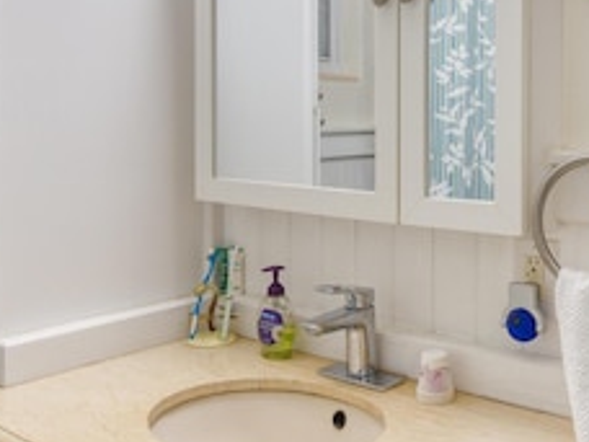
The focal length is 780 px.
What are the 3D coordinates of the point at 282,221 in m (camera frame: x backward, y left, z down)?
(-1.69, 0.01, -0.01)

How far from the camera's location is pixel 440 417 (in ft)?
4.16

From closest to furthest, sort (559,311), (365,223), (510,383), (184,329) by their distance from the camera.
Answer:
(559,311)
(510,383)
(365,223)
(184,329)

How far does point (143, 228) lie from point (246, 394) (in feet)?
1.39

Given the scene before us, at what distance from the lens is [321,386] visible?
1457 millimetres

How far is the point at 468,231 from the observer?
123 cm

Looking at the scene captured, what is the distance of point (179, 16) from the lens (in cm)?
171

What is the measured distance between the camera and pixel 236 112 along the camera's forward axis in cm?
162

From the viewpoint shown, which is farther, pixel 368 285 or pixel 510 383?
pixel 368 285

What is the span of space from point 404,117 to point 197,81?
547 millimetres

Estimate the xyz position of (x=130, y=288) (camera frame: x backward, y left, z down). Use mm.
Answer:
(-1721, 314, 126)

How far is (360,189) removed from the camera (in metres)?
1.38

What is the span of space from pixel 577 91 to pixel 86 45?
939 millimetres

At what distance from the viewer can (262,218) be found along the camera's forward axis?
68.2 inches

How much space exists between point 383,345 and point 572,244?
1.42ft

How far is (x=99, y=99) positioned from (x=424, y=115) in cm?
69

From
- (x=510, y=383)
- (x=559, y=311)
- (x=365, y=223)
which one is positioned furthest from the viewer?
(x=365, y=223)

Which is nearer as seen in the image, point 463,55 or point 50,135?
point 463,55

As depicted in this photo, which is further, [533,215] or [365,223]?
[365,223]

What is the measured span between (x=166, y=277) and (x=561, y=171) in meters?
0.95

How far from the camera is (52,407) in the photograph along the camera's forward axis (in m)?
1.45

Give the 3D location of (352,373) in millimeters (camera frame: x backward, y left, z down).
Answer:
(-1456, -114, 268)

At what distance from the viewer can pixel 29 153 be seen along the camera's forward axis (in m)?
1.54
